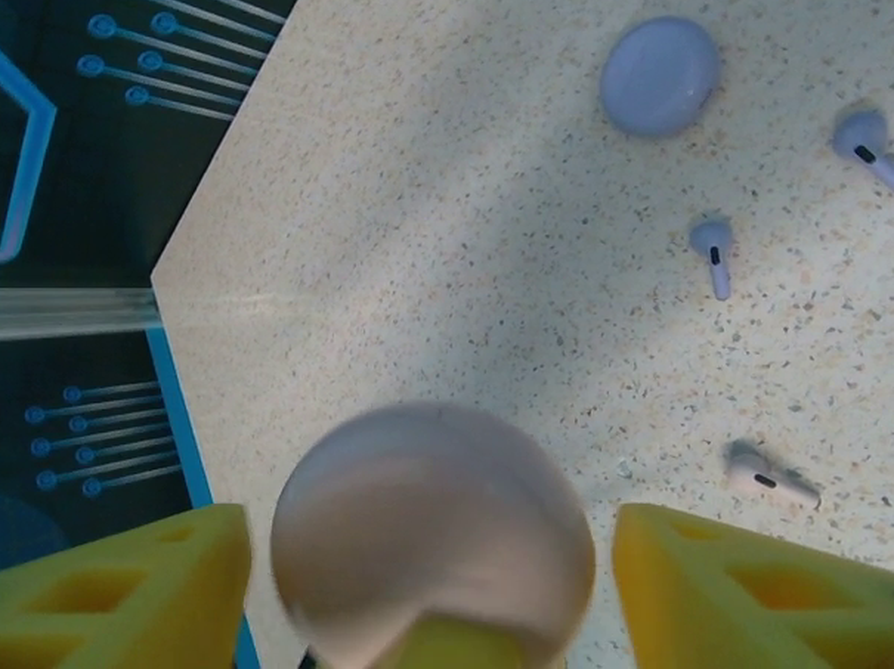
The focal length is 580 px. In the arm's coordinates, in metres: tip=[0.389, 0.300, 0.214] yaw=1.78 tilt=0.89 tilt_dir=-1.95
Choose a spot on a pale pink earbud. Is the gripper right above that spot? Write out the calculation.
Pale pink earbud: pixel (769, 474)
Spot straight below the gripper: (431, 535)
Error right in the picture ≈ -0.003 m
Error up in the picture ≈ -0.029 m, after correcting for the viewing angle (in raw pixels, the point is above the landing spot)
Picture right, in the arm's axes = (cos(yaw), sin(yaw)) = (cos(1.78), sin(1.78)) = (-0.208, 0.978)
Picture up, in the arm's axes = (-sin(yaw), cos(yaw)) = (-0.978, -0.208)
Move = error right * picture right + error up * picture up = -0.003 * (-0.208, 0.978) + (-0.029) * (-0.978, -0.208) = (0.029, 0.003) m
Goal = tip + move = (0.389, 0.300) + (0.029, 0.003) = (0.418, 0.303) m
Length of the move = sqrt(0.029^2 + 0.003^2) = 0.029 m
Lined up (within 0.02 m)? 0.029 >= 0.02, so no
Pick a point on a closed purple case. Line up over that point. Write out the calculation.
Closed purple case: pixel (658, 73)
Spot straight below the gripper: (431, 535)
Error right in the picture ≈ -0.041 m, after correcting for the viewing angle (in raw pixels, the point is right of the landing spot)
Error up in the picture ≈ 0.136 m
Picture right, in the arm's axes = (cos(yaw), sin(yaw)) = (cos(1.78), sin(1.78)) = (-0.208, 0.978)
Picture up, in the arm's axes = (-sin(yaw), cos(yaw)) = (-0.978, -0.208)
Move = error right * picture right + error up * picture up = -0.041 * (-0.208, 0.978) + 0.136 * (-0.978, -0.208) = (-0.124, -0.068) m
Goal = tip + move = (0.389, 0.300) + (-0.124, -0.068) = (0.265, 0.232) m
Length of the move = sqrt((-0.124)^2 + (-0.068)^2) = 0.141 m
Lined up before moving (within 0.02 m)? 0.141 >= 0.02, so no
